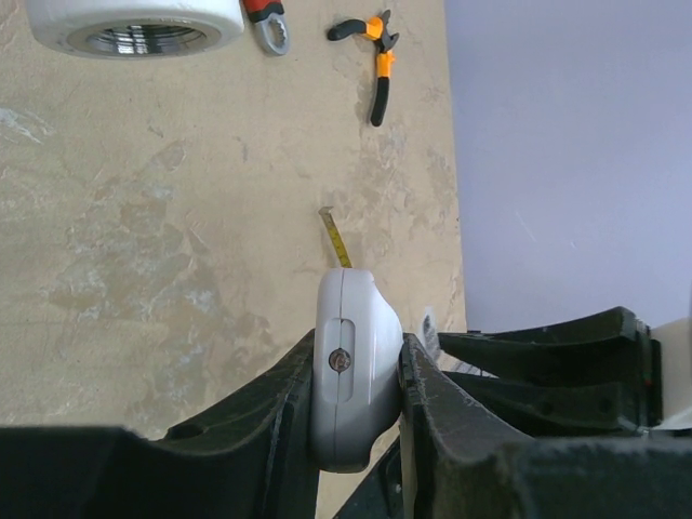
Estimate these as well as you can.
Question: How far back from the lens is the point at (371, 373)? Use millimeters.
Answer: 106 millimeters.

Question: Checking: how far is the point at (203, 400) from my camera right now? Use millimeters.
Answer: 305 millimeters.

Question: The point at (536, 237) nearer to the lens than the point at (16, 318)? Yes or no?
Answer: No.

